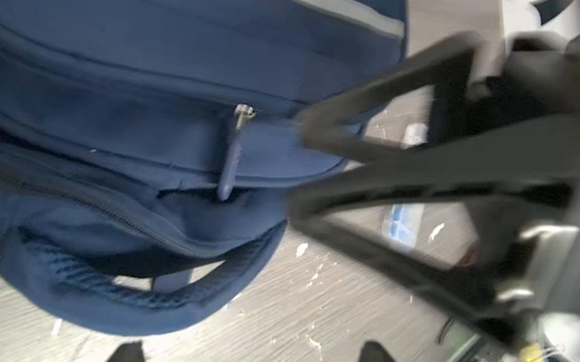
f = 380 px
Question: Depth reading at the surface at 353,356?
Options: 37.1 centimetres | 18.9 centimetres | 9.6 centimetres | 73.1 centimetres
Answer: 37.1 centimetres

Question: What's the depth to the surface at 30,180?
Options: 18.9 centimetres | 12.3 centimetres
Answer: 12.3 centimetres

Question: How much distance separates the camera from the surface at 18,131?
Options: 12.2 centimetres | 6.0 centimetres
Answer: 12.2 centimetres

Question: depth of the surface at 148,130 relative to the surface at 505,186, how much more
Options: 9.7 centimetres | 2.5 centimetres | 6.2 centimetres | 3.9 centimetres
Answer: 3.9 centimetres

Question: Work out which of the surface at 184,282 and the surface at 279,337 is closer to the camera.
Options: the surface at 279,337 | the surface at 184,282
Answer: the surface at 184,282

